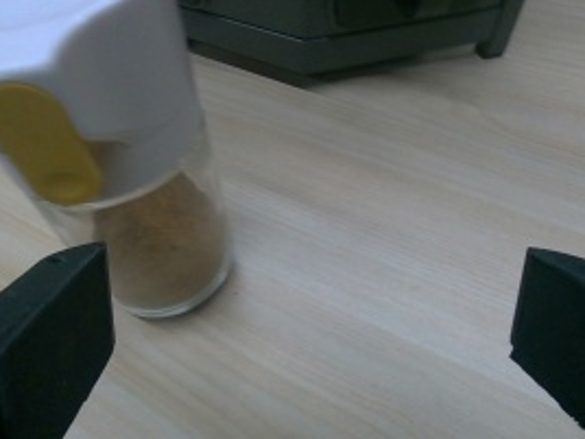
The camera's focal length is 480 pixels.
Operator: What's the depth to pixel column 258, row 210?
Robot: about 233mm
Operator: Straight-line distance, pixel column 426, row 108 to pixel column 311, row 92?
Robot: about 67mm
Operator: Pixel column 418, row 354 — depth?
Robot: about 188mm
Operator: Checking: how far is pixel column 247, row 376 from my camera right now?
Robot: about 184mm
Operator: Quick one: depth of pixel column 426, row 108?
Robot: about 272mm
